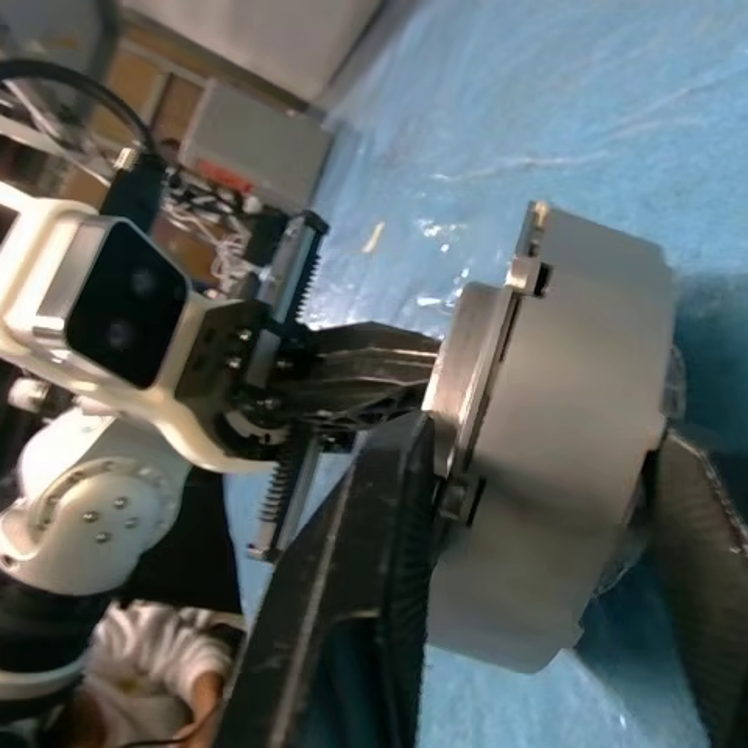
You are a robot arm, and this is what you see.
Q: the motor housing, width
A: 3.4 cm
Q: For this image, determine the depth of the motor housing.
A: 8.8 cm
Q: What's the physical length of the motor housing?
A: 7.8 cm
